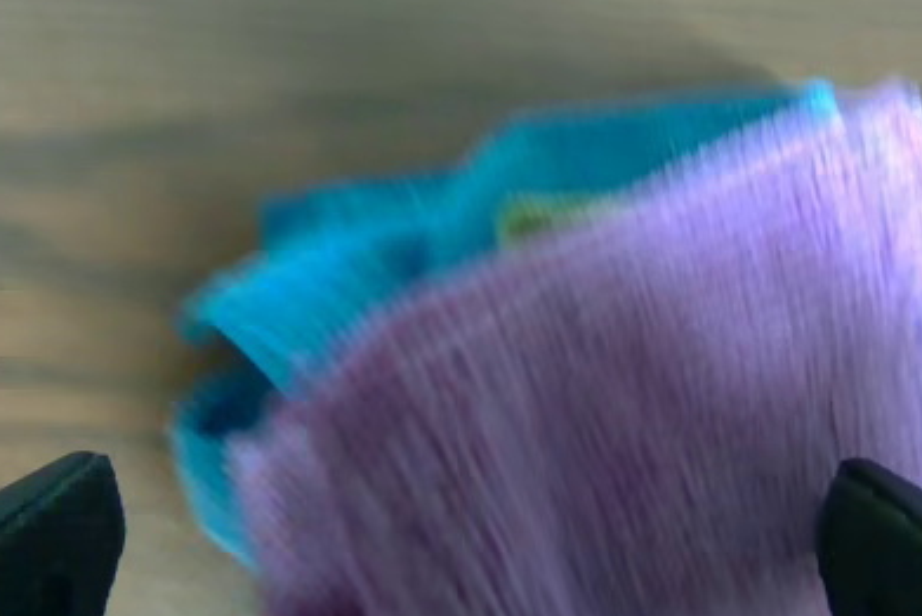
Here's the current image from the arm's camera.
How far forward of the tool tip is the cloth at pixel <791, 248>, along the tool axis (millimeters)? Close to 35 mm.
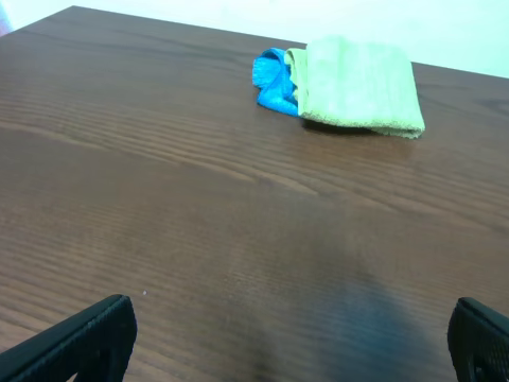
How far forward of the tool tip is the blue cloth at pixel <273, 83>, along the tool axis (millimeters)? Close to 361 mm.
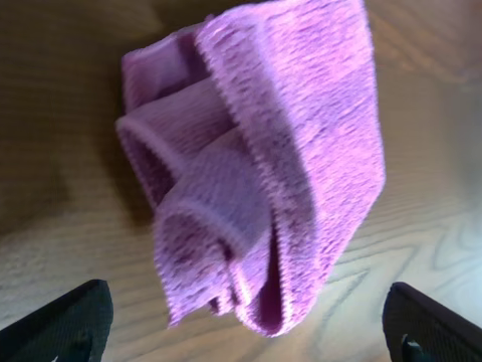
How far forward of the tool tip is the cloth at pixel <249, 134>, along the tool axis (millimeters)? Close to 28 mm.
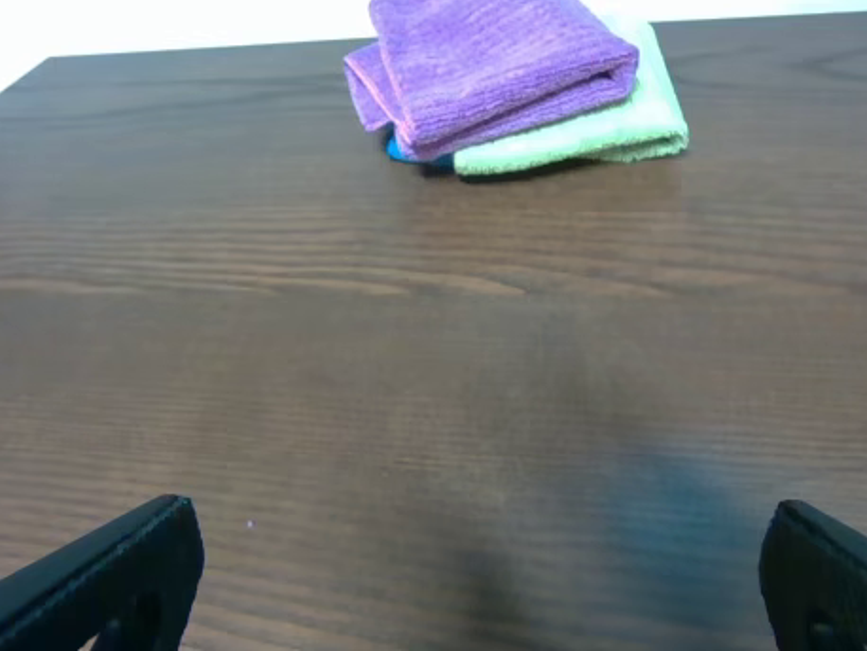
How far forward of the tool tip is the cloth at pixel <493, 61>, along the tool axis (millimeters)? Close to 318 mm.
